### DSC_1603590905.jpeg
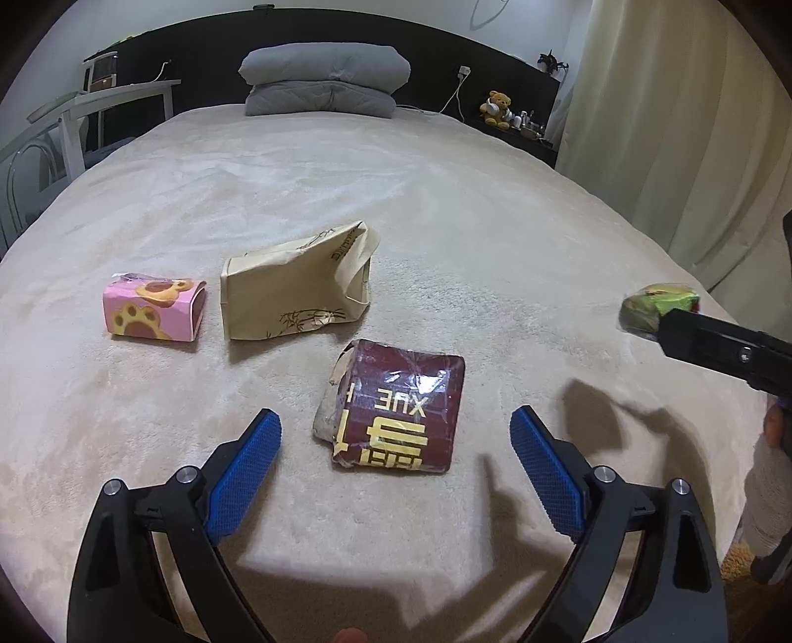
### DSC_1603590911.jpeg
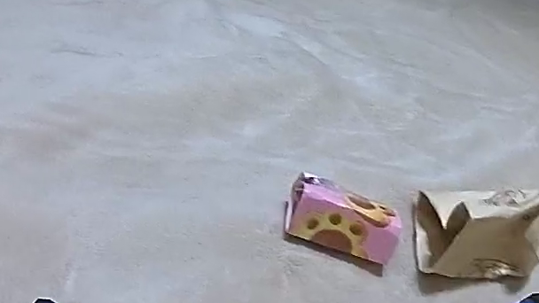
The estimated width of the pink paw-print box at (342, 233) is 3cm.
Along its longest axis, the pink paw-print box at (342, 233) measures 7cm.
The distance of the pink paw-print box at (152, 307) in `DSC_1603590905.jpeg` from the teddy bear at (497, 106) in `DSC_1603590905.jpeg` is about 202cm.
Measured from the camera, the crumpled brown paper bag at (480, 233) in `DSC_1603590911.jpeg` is 28cm away.
